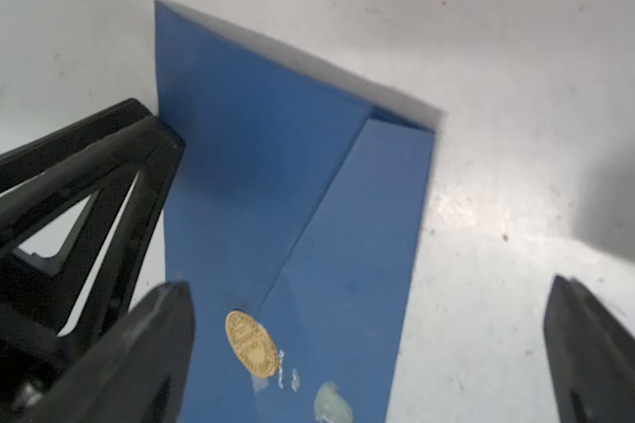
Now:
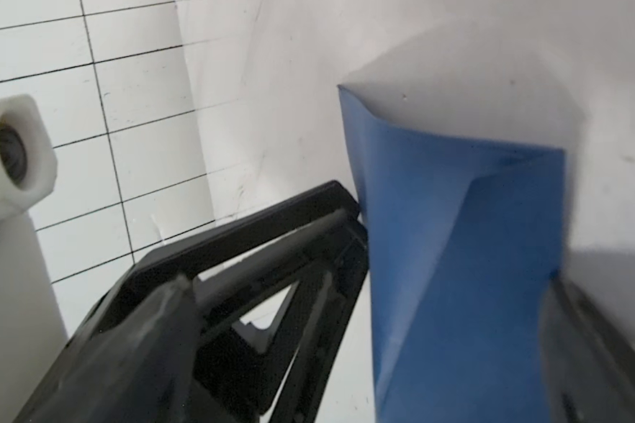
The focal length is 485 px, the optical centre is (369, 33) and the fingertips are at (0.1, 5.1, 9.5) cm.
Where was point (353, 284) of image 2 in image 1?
[165, 178]
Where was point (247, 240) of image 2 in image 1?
[28, 167]
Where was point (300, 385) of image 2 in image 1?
[113, 275]
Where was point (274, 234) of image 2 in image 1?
[64, 155]
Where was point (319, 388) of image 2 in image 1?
[134, 274]
